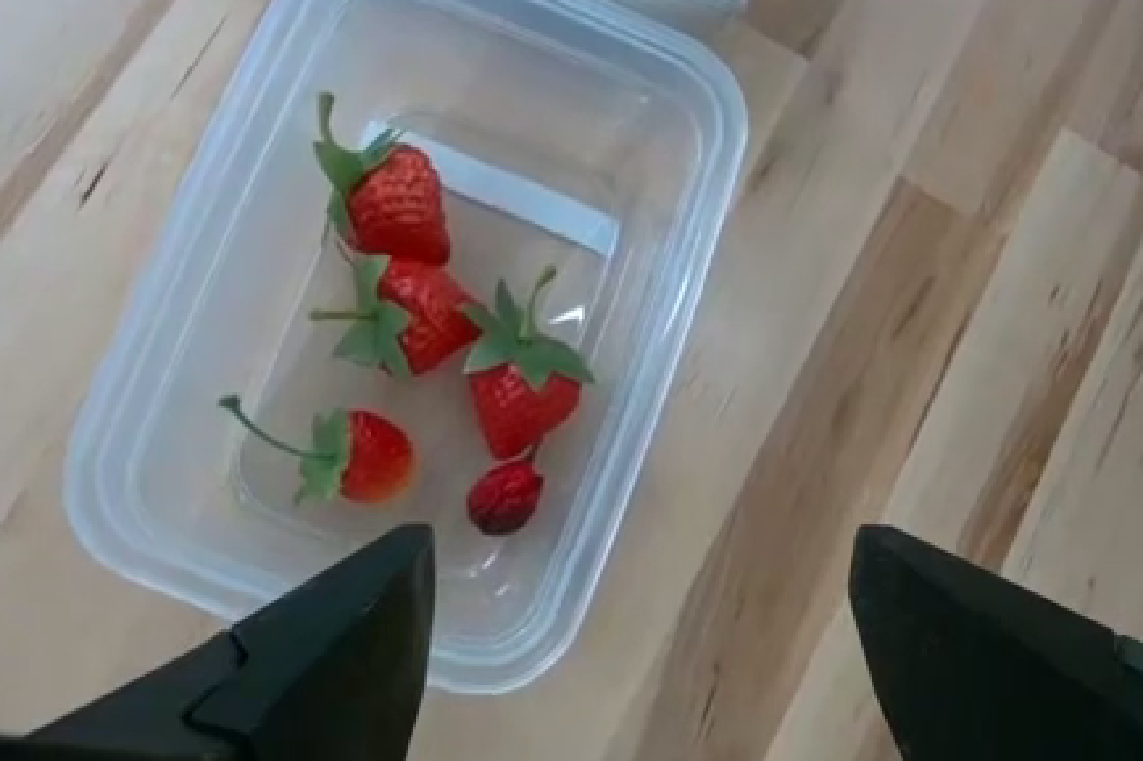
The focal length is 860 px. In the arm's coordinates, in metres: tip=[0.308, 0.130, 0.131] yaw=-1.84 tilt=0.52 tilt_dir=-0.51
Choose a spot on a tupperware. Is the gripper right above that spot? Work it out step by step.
Tupperware: at (572, 111)
Spot straight below the gripper: (573, 562)
Gap right in the image ≈ 0.006 m
Gap up in the image ≈ 0.141 m
Image right, in the arm's axes = (cos(yaw), sin(yaw)) = (cos(-1.84), sin(-1.84)) = (-0.266, -0.964)
Image up, in the arm's axes = (-sin(yaw), cos(yaw)) = (0.964, -0.266)
Move = gap right × image right + gap up × image up = 0.006 × (-0.266, -0.964) + 0.141 × (0.964, -0.266) = (0.134, -0.043) m
Goal = tip + move = (0.308, 0.130) + (0.134, -0.043) = (0.442, 0.087) m
Distance to move = √(0.134² + (-0.043)²) = 0.141 m
Lined up (within 0.02 m)? 0.141 ≥ 0.02, so no
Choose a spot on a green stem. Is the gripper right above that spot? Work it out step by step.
Green stem: at (227, 401)
Spot straight below the gripper: (573, 562)
Gap right in the image ≈ -0.092 m
Gap up in the image ≈ 0.044 m
Image right, in the arm's axes = (cos(yaw), sin(yaw)) = (cos(-1.84), sin(-1.84)) = (-0.266, -0.964)
Image up, in the arm's axes = (-sin(yaw), cos(yaw)) = (0.964, -0.266)
Move = gap right × image right + gap up × image up = -0.092 × (-0.266, -0.964) + 0.044 × (0.964, -0.266) = (0.067, 0.077) m
Goal = tip + move = (0.308, 0.130) + (0.067, 0.077) = (0.375, 0.207) m
Distance to move = √(0.067² + 0.077²) = 0.102 m
Lined up (within 0.02 m)? 0.102 ≥ 0.02, so no
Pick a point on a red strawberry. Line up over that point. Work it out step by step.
Red strawberry: at (385, 185)
Spot straight below the gripper: (573, 562)
Gap right in the image ≈ -0.048 m
Gap up in the image ≈ 0.099 m
Image right, in the arm's axes = (cos(yaw), sin(yaw)) = (cos(-1.84), sin(-1.84)) = (-0.266, -0.964)
Image up, in the arm's axes = (-sin(yaw), cos(yaw)) = (0.964, -0.266)
Move = gap right × image right + gap up × image up = -0.048 × (-0.266, -0.964) + 0.099 × (0.964, -0.266) = (0.108, 0.020) m
Goal = tip + move = (0.308, 0.130) + (0.108, 0.020) = (0.416, 0.150) m
Distance to move = √(0.108² + 0.020²) = 0.110 m
Lined up before the move (within 0.02 m)? 0.110 ≥ 0.02, so no
